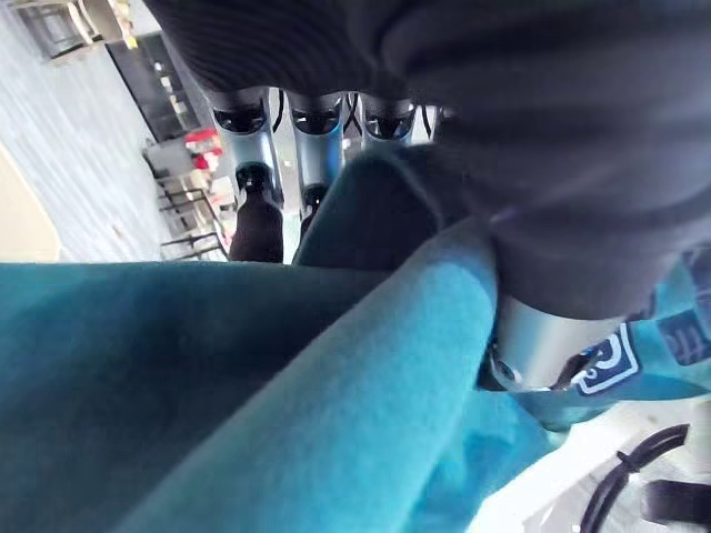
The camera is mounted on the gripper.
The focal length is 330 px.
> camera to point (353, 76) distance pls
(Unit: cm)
8.5
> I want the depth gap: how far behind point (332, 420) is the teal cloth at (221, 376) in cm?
3.3
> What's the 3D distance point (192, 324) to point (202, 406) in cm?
1.9
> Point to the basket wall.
no basket wall in this image
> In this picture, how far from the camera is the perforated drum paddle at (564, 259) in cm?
not in frame
